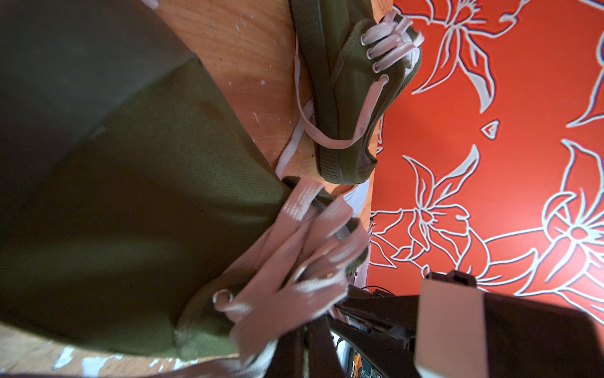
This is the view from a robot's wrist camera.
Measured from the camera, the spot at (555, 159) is 47.8 cm away.
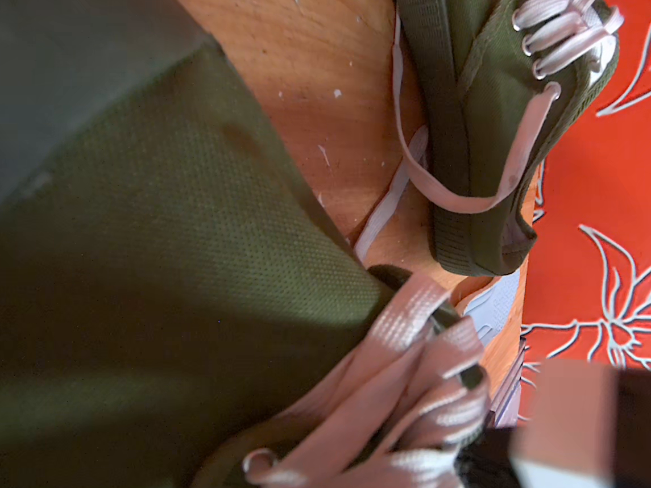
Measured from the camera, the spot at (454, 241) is 24.3 cm away.
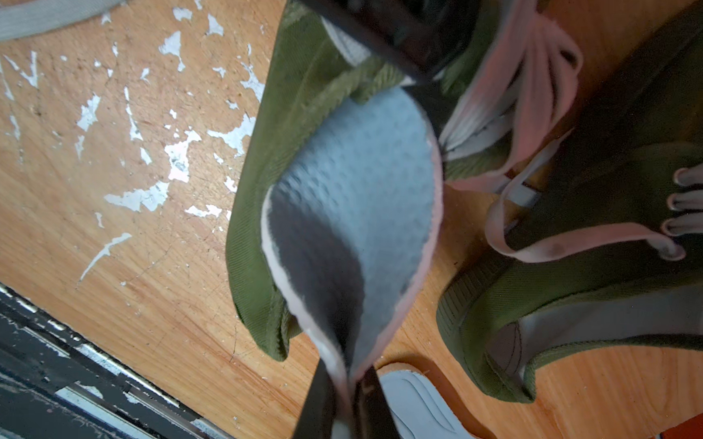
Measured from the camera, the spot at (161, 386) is 22.7 cm away.
